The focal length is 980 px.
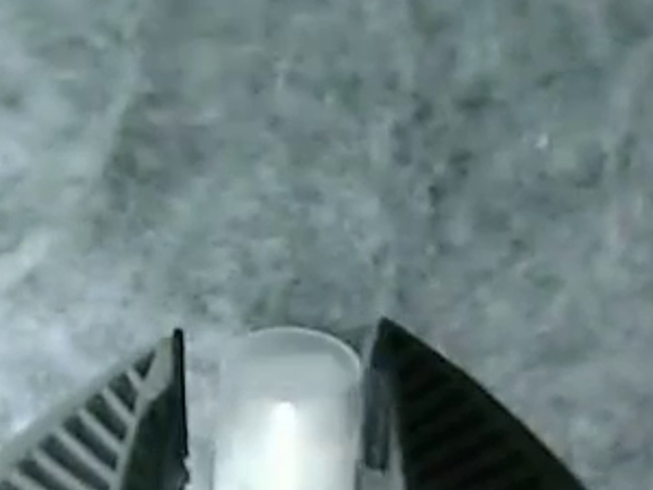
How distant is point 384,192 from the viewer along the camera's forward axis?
4.64 inches

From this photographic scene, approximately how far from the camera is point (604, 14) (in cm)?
11.0

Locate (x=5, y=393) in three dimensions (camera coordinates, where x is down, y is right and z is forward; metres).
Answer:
(0.019, -0.042, 0.127)

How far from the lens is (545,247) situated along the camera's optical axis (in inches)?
4.82

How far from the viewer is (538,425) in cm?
13.5

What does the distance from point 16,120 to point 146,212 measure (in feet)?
0.060

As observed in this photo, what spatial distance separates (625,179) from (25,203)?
0.072 metres

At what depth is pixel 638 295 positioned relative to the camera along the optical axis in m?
0.126

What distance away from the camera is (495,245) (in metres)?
0.122

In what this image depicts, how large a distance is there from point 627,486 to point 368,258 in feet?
0.174

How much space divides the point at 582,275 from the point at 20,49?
72mm

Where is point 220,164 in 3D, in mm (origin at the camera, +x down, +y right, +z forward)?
(-9, -12, 115)

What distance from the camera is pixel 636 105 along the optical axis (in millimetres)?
115

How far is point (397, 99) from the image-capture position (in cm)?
11.3

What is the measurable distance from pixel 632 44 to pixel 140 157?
0.188ft

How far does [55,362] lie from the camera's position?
126 mm

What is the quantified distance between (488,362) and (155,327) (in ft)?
0.143

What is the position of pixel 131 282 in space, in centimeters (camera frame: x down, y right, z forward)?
(0.5, -2.4, 12.1)
